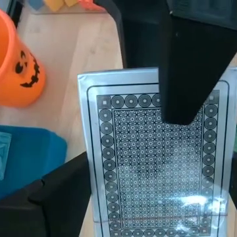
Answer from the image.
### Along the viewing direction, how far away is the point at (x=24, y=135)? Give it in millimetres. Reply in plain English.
The point at (x=24, y=135) sits about 435 mm away.

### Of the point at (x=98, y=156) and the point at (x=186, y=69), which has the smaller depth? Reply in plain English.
The closer one is the point at (x=186, y=69).

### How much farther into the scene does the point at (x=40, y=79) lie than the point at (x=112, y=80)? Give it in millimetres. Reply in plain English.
Close to 334 mm.

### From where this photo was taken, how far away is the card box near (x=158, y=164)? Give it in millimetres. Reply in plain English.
It's 93 mm away.

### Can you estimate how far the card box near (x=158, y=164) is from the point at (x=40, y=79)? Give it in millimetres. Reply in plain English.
About 378 mm apart.

